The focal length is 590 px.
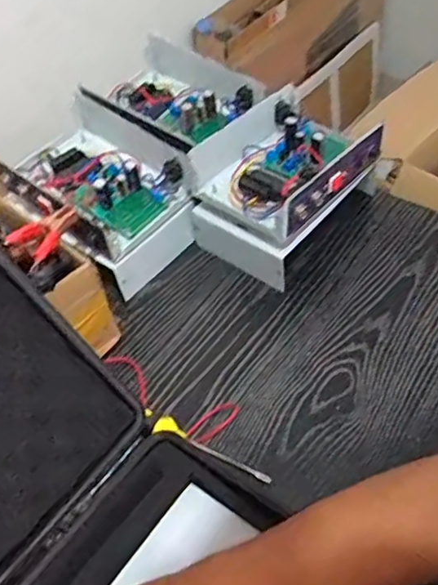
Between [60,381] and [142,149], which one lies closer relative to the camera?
[60,381]

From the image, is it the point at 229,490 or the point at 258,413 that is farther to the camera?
the point at 258,413

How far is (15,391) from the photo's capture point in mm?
475

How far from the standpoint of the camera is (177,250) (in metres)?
0.775

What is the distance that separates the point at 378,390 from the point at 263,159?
0.330 meters

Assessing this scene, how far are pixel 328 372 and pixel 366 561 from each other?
288mm

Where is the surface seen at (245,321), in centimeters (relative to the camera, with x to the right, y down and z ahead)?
(3.3, 3.6, 70.7)

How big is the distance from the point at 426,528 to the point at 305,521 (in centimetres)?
8.4

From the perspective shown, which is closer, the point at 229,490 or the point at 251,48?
the point at 229,490

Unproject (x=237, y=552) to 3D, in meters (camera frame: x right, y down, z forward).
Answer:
(0.012, 0.175, 0.380)

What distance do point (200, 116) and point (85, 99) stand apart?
15.1 cm

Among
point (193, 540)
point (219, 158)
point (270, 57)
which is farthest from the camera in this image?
point (270, 57)

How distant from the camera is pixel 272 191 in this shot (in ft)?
2.328

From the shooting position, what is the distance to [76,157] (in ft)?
2.617

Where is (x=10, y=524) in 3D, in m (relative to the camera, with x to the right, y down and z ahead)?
(-0.165, 0.184, 0.459)

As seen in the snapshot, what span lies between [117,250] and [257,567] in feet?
1.390

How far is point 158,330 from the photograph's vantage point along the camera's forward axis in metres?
0.730

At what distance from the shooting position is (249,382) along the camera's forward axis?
25.76 inches

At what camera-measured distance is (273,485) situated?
57.2 cm

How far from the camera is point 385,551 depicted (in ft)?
1.245

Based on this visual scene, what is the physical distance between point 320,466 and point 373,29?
6.254 feet

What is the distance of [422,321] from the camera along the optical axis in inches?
26.78

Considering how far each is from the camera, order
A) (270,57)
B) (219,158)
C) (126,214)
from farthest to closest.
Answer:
(270,57)
(219,158)
(126,214)
